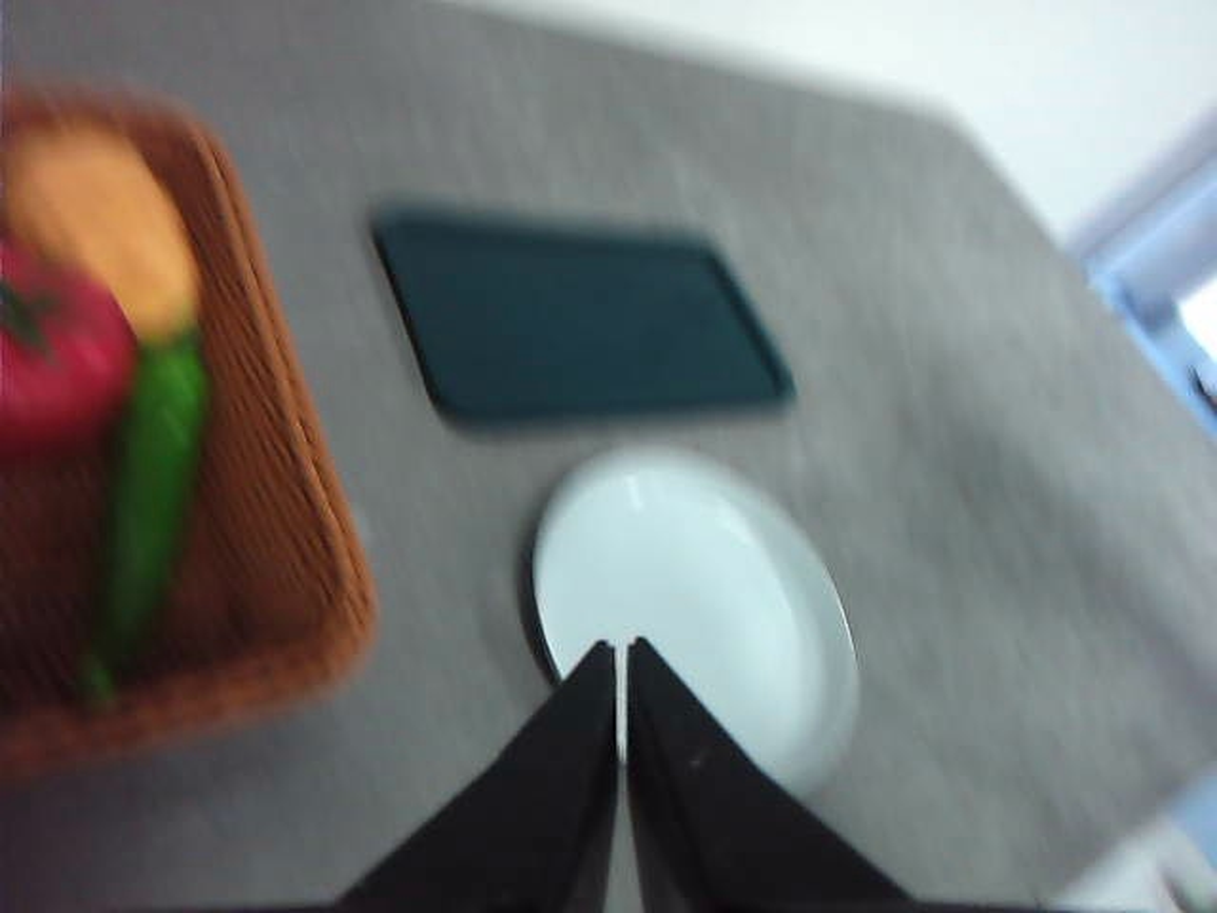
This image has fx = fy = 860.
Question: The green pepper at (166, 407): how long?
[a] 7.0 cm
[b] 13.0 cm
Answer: b

